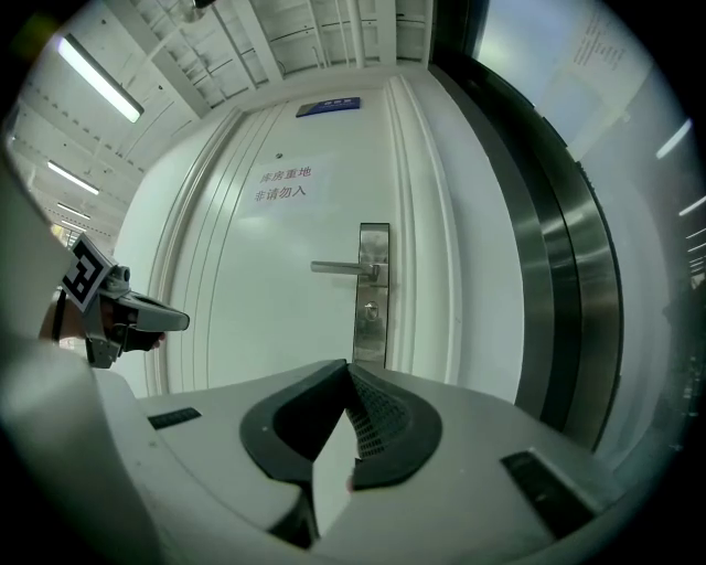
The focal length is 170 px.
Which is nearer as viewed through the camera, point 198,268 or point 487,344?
point 487,344

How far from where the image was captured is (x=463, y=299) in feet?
0.983

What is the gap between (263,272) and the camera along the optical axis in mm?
405

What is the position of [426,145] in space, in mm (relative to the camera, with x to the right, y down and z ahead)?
(211, -381, 373)

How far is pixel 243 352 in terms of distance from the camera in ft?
1.198

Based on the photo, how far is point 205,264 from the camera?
0.439 m

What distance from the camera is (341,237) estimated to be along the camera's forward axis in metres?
0.398

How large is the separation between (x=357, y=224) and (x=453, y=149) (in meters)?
0.403

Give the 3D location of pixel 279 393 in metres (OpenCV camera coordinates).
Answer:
(-0.033, 0.052, 0.063)

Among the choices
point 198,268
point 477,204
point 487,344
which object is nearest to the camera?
point 487,344

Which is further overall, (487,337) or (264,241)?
(264,241)

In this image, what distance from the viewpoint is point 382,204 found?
404mm

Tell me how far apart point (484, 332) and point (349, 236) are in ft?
1.222

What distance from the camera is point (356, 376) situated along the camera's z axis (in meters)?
0.087

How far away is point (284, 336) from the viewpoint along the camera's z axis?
363 millimetres

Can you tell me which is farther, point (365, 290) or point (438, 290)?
point (365, 290)

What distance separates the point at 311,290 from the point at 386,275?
0.174 m

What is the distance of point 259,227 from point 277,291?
206 mm

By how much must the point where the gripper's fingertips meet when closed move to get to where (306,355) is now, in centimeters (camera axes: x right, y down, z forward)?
(-9.6, 12.0, 24.1)

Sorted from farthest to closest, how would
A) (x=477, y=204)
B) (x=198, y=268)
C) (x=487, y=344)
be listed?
(x=198, y=268) > (x=477, y=204) > (x=487, y=344)

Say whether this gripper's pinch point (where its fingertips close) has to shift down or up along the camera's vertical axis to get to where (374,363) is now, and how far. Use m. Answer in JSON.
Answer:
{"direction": "down", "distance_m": 0.122}

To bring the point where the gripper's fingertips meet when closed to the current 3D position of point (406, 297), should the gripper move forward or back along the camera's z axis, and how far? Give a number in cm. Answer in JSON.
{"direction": "forward", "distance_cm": 21.2}

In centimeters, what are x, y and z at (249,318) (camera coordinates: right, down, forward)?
(-26.2, 10.1, 38.3)

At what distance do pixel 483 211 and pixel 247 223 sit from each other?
2.169 ft

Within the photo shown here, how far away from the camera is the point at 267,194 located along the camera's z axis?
0.462 metres

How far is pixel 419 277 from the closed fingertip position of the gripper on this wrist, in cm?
25.8

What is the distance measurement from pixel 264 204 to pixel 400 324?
507 mm
